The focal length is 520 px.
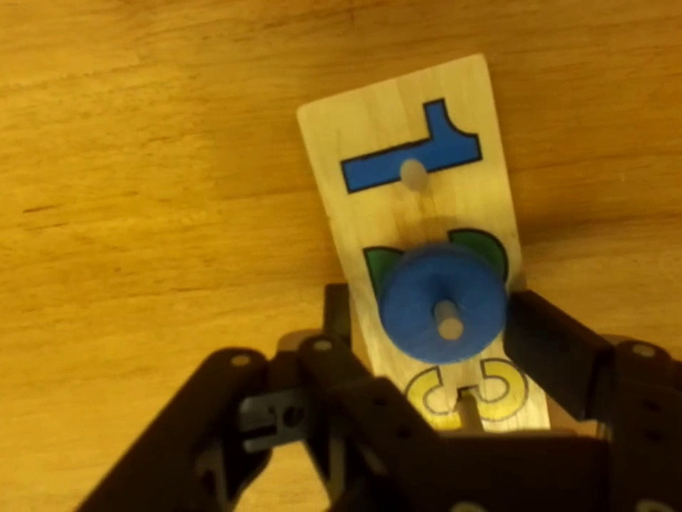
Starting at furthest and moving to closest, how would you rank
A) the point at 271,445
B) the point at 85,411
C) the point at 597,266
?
1. the point at 85,411
2. the point at 597,266
3. the point at 271,445

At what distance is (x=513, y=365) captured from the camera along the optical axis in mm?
170

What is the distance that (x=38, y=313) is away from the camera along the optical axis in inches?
7.28

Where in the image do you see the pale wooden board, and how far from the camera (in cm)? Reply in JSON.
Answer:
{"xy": [377, 114], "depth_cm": 15.2}

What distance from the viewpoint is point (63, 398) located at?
19.7cm

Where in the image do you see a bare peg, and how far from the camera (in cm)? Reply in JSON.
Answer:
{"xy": [415, 176], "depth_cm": 15.6}

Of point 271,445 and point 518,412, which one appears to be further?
point 518,412

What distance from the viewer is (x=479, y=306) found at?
151 mm

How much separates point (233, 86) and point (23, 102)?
0.065 m

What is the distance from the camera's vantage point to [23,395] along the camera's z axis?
0.198 metres

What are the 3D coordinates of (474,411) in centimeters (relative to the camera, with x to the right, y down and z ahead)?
(4.5, 5.2, 17.4)

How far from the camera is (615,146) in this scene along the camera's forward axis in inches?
6.10

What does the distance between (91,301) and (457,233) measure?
12.7 centimetres

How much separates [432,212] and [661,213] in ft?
0.235

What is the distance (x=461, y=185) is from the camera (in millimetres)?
156

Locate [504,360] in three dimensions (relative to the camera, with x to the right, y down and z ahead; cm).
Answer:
(5.3, 3.4, 17.0)

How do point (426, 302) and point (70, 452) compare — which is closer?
point (426, 302)

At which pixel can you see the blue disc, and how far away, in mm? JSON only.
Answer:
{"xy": [413, 306], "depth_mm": 154}

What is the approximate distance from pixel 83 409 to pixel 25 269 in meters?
0.058

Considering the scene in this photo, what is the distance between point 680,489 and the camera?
0.236 feet
